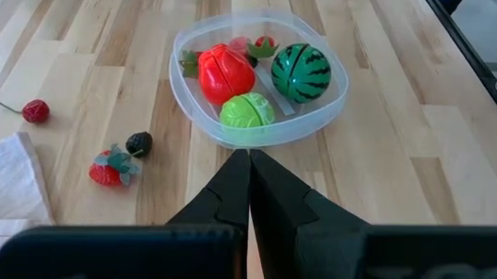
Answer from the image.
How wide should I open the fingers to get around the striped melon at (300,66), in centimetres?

Probably around 6.0 centimetres.

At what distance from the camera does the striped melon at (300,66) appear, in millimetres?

It's about 297 millimetres away.

